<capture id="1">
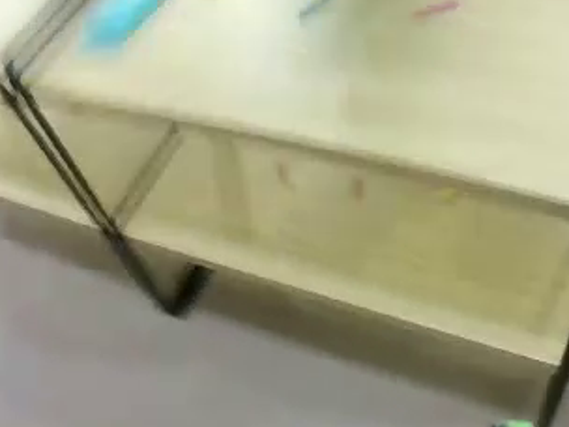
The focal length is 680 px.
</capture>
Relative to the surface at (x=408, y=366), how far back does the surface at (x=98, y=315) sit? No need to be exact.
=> roughly 115 millimeters
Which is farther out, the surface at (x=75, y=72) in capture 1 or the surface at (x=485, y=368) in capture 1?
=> the surface at (x=485, y=368) in capture 1
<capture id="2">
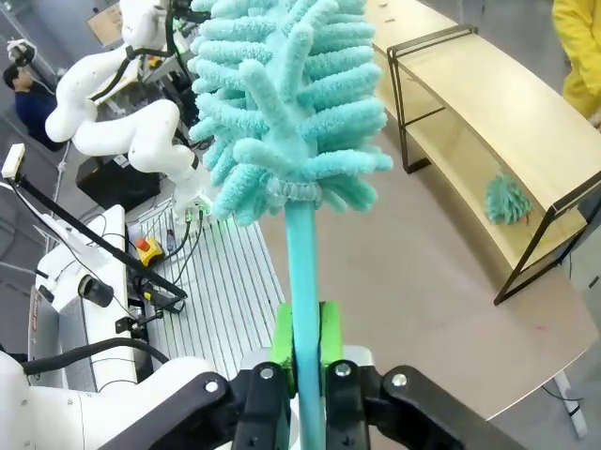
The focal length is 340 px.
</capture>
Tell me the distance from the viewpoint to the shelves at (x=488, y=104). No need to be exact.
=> roughly 443 millimeters
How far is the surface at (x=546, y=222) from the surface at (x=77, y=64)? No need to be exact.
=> roughly 1215 millimeters
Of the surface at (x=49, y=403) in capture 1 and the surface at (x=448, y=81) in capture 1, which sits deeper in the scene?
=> the surface at (x=49, y=403) in capture 1
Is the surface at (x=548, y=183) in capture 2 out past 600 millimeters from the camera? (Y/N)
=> N
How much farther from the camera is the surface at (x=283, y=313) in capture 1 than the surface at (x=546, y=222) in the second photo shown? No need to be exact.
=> 357 millimeters
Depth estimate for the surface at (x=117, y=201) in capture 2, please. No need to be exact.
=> roughly 2446 millimeters
